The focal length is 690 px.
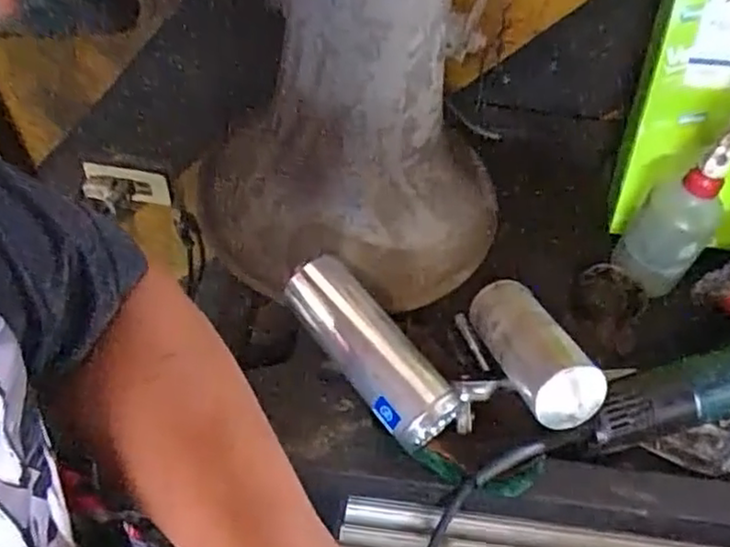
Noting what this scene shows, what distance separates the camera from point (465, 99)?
80.0 centimetres

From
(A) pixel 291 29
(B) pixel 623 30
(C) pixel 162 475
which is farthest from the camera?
(B) pixel 623 30

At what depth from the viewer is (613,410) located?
548 mm

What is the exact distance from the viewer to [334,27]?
503mm

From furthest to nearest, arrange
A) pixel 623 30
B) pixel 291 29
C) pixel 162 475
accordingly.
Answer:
pixel 623 30 > pixel 291 29 > pixel 162 475

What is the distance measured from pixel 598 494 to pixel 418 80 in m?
0.357

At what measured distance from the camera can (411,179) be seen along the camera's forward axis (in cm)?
59.9

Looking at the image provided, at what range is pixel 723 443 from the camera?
589 millimetres

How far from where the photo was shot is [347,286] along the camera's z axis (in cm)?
57.2

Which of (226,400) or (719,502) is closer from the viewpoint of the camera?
(226,400)

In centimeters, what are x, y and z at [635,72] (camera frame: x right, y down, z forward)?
(28.8, -21.5, 73.0)

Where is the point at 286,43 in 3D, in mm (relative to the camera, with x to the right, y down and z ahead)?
(-63, -185, 550)

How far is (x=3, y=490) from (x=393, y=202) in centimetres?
41.4

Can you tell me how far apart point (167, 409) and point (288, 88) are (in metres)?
0.346

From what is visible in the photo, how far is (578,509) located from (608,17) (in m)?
0.490

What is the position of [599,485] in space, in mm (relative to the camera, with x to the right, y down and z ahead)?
(187, 169, 547)

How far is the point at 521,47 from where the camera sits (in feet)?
2.438

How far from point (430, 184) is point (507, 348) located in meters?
0.164

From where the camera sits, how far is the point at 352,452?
56.0 centimetres

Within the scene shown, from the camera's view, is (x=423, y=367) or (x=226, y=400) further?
(x=423, y=367)

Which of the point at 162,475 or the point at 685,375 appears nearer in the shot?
the point at 162,475

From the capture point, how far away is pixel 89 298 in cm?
32.9
